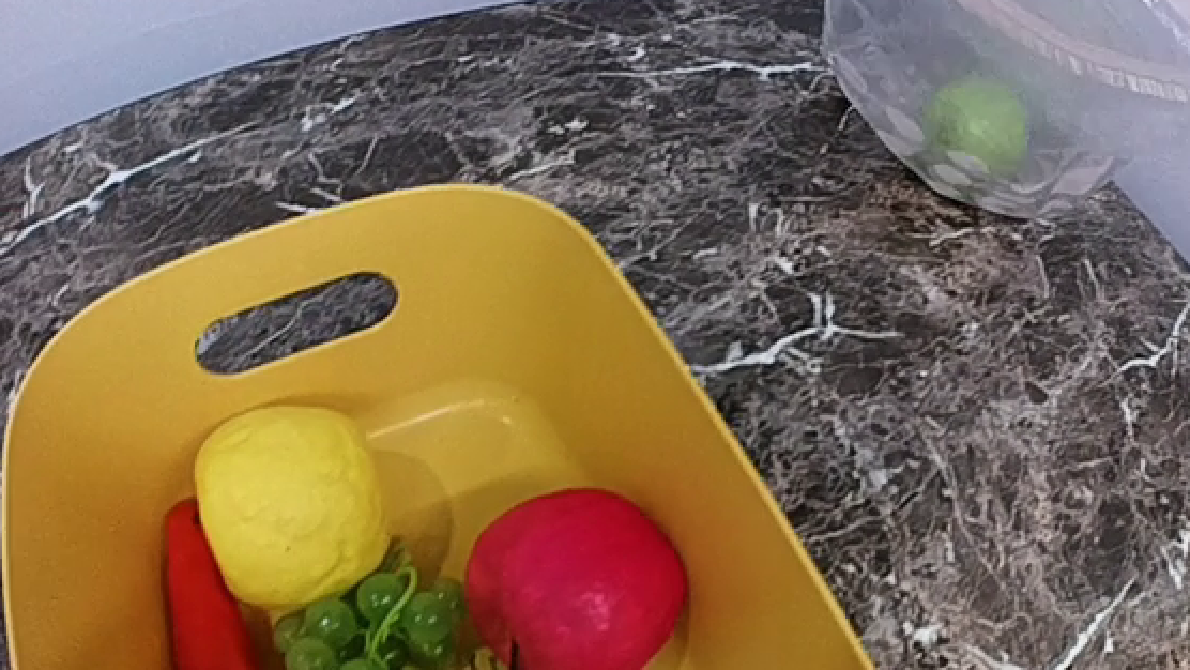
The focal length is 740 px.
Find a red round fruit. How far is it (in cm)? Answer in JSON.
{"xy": [576, 583], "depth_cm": 22.1}
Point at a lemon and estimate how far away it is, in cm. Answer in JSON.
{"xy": [292, 504], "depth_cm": 22.1}
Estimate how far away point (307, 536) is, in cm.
22.2
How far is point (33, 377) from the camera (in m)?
0.17
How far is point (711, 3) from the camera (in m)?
0.58
